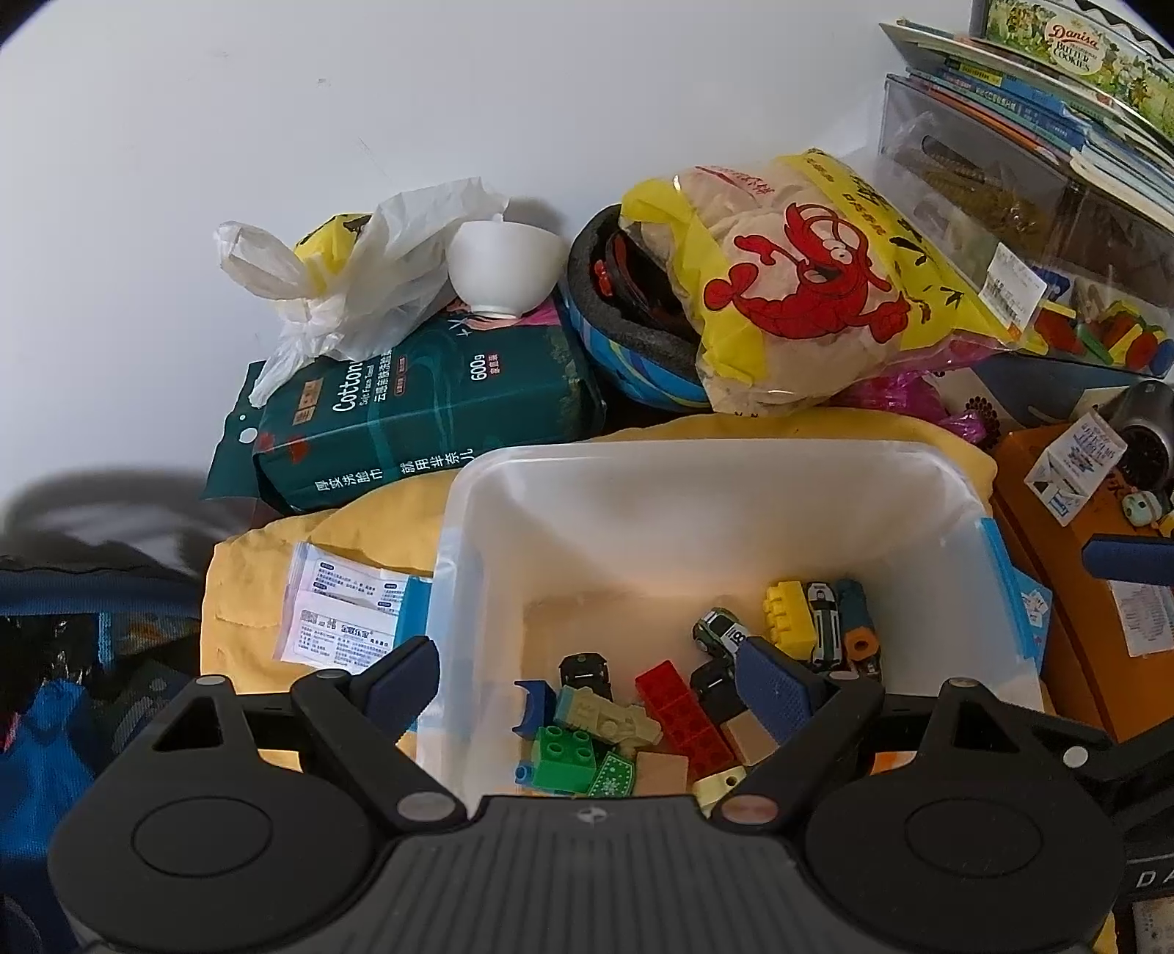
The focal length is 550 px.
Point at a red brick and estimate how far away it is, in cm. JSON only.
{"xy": [679, 709], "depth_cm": 31.0}
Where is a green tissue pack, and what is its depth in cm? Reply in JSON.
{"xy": [434, 412], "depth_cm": 37.6}
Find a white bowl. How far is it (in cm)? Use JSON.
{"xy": [503, 268], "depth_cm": 37.9}
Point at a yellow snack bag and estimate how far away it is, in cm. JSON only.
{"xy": [808, 287], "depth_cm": 29.2}
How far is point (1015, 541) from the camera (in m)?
0.343
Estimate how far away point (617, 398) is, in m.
0.453
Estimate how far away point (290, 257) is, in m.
0.253
